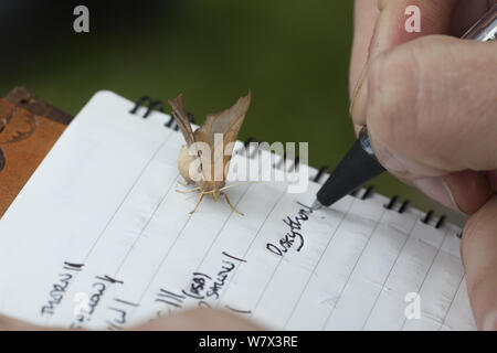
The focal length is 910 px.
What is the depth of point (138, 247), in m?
0.182
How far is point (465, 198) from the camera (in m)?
0.183
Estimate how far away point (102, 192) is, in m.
0.188
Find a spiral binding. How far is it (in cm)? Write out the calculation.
Pixel: (295, 162)
Endpoints: (136, 103), (461, 232)
Apparent span = √((461 - 136)² + (232 - 103)²) = 350 px
Actual span ≈ 7.6 cm
Distance from the camera = focal length × actual span / apparent span = 910 × 7.6 / 350 = 19.8 cm
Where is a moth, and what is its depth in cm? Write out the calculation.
Pixel: (209, 148)
Endpoints: (194, 211), (213, 114)
Apparent span = √((213 - 194)² + (211 - 114)²) = 99 px
Actual span ≈ 2.1 cm
Distance from the camera = focal length × actual span / apparent span = 910 × 2.1 / 99 = 19.3 cm
